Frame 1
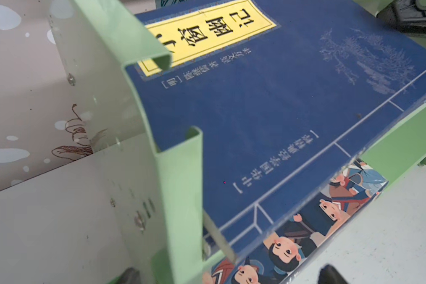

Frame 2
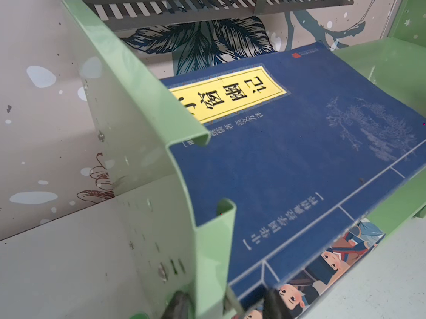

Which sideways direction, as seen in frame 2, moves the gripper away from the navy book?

left

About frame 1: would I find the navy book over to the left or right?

right

